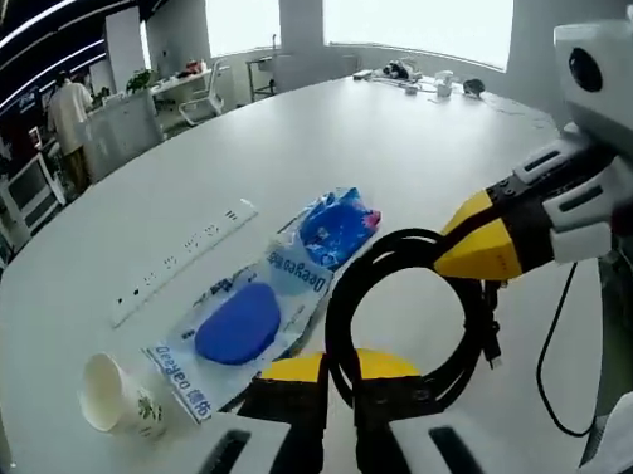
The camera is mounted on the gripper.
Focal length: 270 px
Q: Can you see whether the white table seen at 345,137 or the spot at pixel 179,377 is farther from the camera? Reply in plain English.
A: Comparing the spot at pixel 179,377 and the white table seen at 345,137, the more distant object is the white table seen at 345,137.
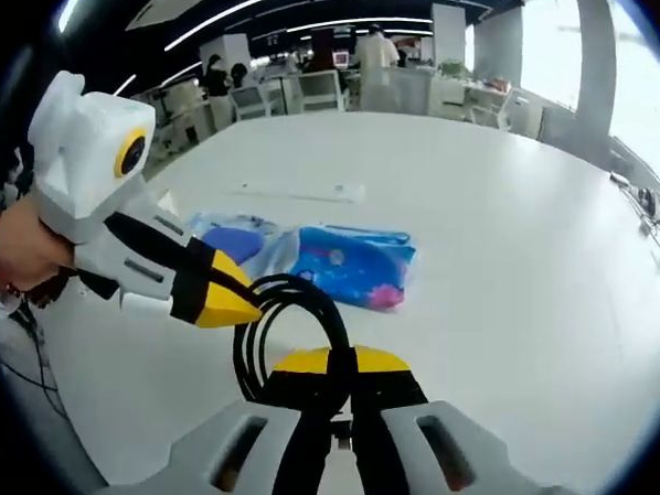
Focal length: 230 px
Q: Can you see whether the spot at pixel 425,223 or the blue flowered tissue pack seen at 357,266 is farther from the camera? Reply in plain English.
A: Comparing the blue flowered tissue pack seen at 357,266 and the spot at pixel 425,223, the more distant object is the spot at pixel 425,223.
